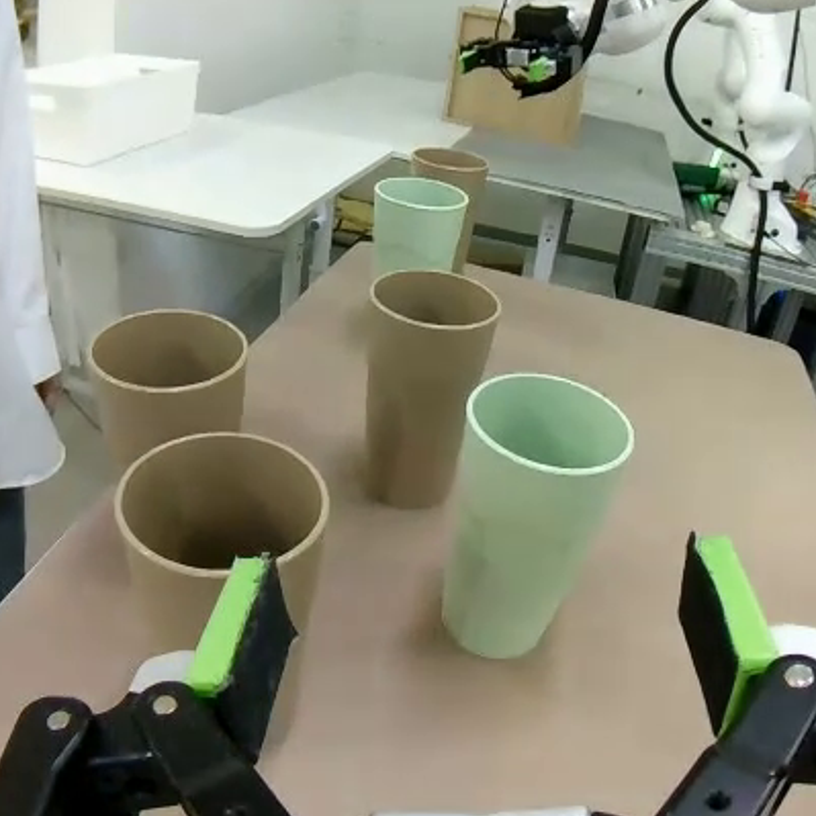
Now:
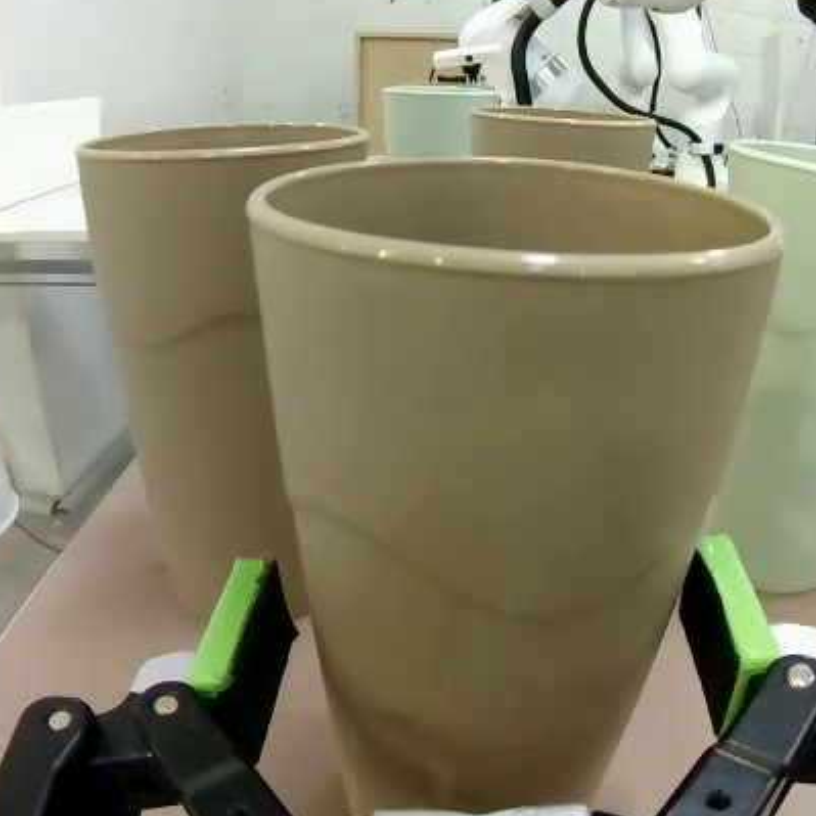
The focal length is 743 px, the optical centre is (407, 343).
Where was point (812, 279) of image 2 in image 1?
[479, 503]
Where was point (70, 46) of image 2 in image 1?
out of view
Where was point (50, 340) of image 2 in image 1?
[134, 253]
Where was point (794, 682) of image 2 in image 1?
on the gripper
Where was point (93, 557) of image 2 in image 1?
[88, 532]
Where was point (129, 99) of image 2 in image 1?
[241, 34]
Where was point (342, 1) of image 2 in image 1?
out of view
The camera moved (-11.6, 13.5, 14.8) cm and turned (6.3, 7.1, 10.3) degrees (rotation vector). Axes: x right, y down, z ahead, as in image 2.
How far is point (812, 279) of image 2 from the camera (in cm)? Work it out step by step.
Match in image 1: (479, 503)
Lens distortion: too large to triangulate
Depth by eye ~ 20.5 cm
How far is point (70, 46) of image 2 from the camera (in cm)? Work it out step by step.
Match in image 1: out of view, so can't triangulate
Depth by eye ~ 179.4 cm
